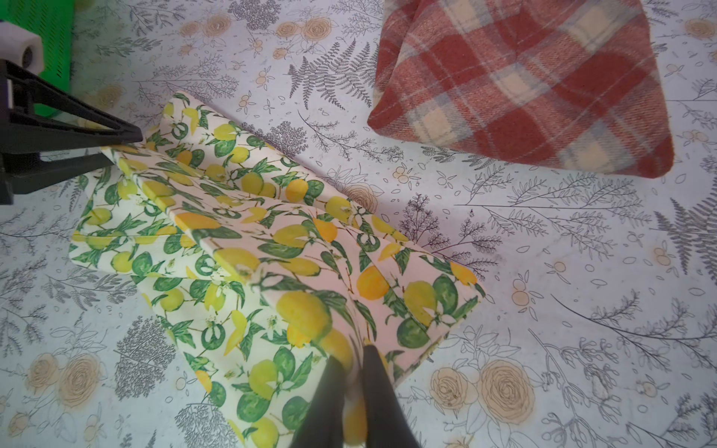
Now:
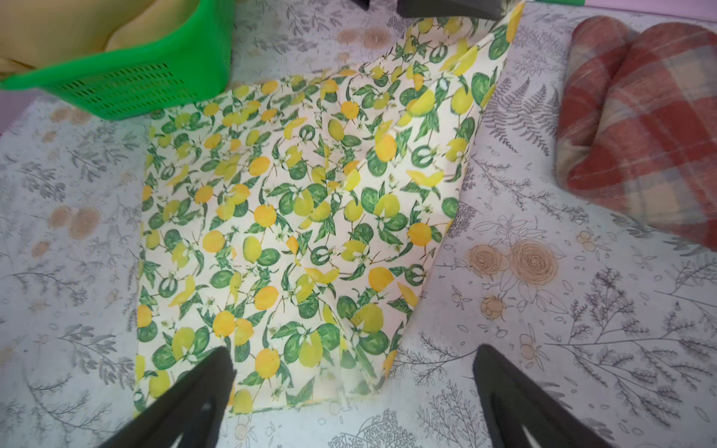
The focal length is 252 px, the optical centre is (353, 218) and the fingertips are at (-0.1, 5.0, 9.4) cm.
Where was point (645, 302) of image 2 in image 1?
[446, 216]
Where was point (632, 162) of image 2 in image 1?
[410, 95]
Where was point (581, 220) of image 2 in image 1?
[397, 157]
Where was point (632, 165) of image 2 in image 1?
[409, 97]
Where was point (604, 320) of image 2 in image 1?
[414, 240]
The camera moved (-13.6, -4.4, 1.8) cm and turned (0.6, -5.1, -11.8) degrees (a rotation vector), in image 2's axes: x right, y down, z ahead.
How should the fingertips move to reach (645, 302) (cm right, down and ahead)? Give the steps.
Same point in image 1: (446, 216)
Lens distortion: small
Without the rotation = (446, 216) rotated by (-0.6, 5.1, 11.8) degrees = (470, 241)
Parallax in x = 470 - 645 = -175 px
Pixels from centre = 470 - 353 = 117 px
Depth = (focal length * move right - pixels from centre * move ahead) / parallax = (252 * (-13.6) - 117 * 1.8) / (-175) = (-3427.2 - 210.6) / (-175) = -3637.8 / (-175) = 20.8 cm
Right of the camera ~ 24.1 cm
Down from the camera ~ 6.5 cm
Offset = (right, down, depth) - fingertips = (24.1, 6.5, 20.8) - (-0.1, 5.0, 9.4) = (24.2, 1.5, 11.4) cm
Between the fingers? no
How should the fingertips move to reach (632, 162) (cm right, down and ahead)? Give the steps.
Same point in image 1: (410, 95)
Lens distortion: small
Without the rotation = (410, 95) rotated by (-0.6, 5.1, 11.8) degrees = (458, 112)
Parallax in x = 458 - 632 = -174 px
Pixels from centre = 458 - 353 = 105 px
Depth = (focal length * move right - pixels from centre * move ahead) / parallax = (252 * (-13.6) - 105 * 1.8) / (-174) = (-3427.2 - 189) / (-174) = -3616.2 / (-174) = 20.8 cm
Right of the camera ~ 23.1 cm
Down from the camera ~ -4.3 cm
Offset = (right, down, depth) - fingertips = (23.1, -4.3, 20.8) - (-0.1, 5.0, 9.4) = (23.2, -9.3, 11.4) cm
Between the fingers? no
